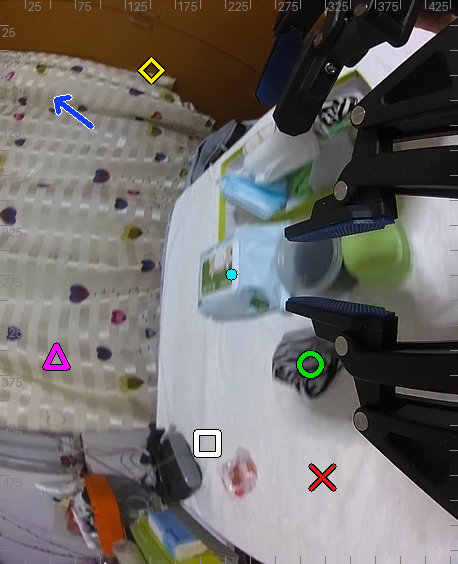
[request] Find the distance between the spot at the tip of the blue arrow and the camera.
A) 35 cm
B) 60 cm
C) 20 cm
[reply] B
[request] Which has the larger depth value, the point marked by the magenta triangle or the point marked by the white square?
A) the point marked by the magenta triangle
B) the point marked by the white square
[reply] A
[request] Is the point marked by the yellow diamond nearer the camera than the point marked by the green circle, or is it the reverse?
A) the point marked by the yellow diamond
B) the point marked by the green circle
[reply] B
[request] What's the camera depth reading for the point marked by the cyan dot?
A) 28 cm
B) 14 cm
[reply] A
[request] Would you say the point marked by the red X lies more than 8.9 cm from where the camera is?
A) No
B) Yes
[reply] B
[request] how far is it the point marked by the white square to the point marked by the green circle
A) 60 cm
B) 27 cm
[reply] B
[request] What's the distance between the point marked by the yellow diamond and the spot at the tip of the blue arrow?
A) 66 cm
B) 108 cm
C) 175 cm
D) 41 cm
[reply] D
